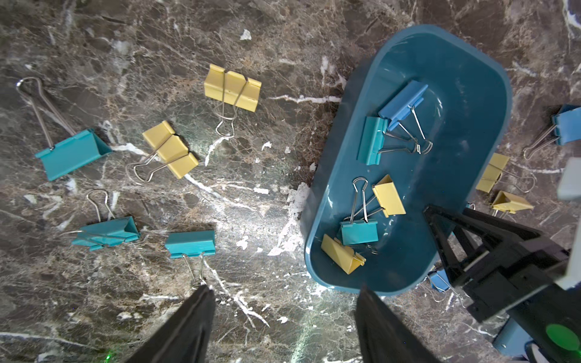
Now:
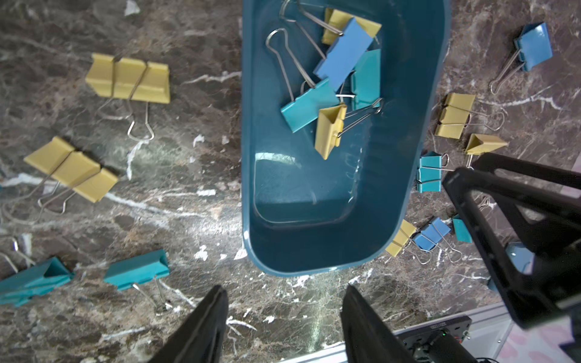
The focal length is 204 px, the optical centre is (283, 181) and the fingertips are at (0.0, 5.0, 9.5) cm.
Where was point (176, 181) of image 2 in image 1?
[240, 176]
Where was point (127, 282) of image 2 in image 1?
[179, 252]
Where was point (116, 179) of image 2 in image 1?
[197, 163]
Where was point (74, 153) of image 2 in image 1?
[173, 136]
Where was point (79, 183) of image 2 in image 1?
[172, 161]
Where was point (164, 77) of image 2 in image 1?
[257, 91]
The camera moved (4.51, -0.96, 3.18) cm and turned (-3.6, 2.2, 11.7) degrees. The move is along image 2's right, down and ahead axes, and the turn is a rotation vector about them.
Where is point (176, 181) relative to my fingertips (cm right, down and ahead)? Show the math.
Same point in image 1: (240, 176)
Lens distortion: small
Without the rotation = (240, 176) rotated by (3.6, -2.2, -11.7) degrees = (230, 173)
Disparity in x = 230 - 176 = 54 px
Pixels from centre = 230 - 283 = -53 px
Depth = (focal length × move right - pixels from centre × move ahead) / disparity = (204 × 4.51 - (-53) × 3.18) / 54 = (920.04 - (-168.54)) / 54 = 1088.58 / 54 = 20.2 cm
Right of the camera = (x - centre x) × depth / focal length = (176 - 283) × 20.2 / 204 = -10.6 cm
Down from the camera = (y - centre y) × depth / focal length = (181 - 181) × 20.2 / 204 = 0.0 cm
Offset = (right, down, depth) - fingertips = (-10.6, 0.0, 20.2) - (0.0, 5.0, 9.5) = (-10.6, -5.0, 10.7) cm
Is that point where the fingertips would close? no
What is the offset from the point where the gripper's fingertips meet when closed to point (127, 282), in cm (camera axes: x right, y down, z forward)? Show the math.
Same point in image 1: (179, 252)
Lens distortion: small
Without the rotation = (179, 252) rotated by (3.6, -2.2, -11.7) degrees = (187, 259)
Disparity in x = 187 - 127 = 60 px
Pixels from centre = 187 - 283 = -96 px
Depth = (focal length × move right - pixels from centre × move ahead) / disparity = (204 × 4.51 - (-96) × 3.18) / 60 = (920.04 - (-305.28)) / 60 = 1225.32 / 60 = 20.4 cm
Right of the camera ≈ -15.7 cm
Down from the camera ≈ 9.5 cm
Offset = (right, down, depth) - fingertips = (-15.7, 9.5, 20.4) - (0.0, 5.0, 9.5) = (-15.7, 4.5, 10.9) cm
Is that point where the fingertips would close? no
